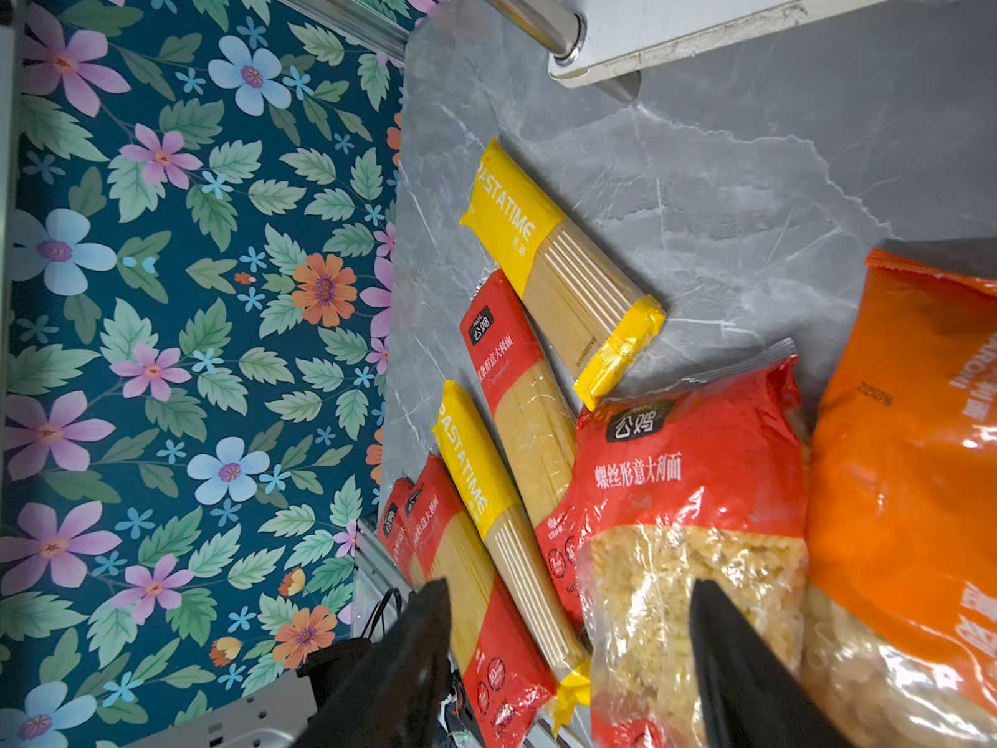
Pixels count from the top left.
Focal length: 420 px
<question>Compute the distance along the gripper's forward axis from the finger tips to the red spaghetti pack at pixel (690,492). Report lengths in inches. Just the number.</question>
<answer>4.0</answer>
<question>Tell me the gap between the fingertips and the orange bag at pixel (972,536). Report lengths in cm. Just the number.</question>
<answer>15.0</answer>
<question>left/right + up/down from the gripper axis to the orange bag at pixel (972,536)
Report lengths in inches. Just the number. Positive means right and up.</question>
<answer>[+5.6, -1.0]</answer>
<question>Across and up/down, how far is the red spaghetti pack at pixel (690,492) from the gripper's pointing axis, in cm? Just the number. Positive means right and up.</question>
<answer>[+6.6, -6.0]</answer>
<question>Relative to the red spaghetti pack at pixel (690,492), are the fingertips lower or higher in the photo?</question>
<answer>lower</answer>
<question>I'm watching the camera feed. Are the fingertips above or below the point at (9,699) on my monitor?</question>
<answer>above</answer>
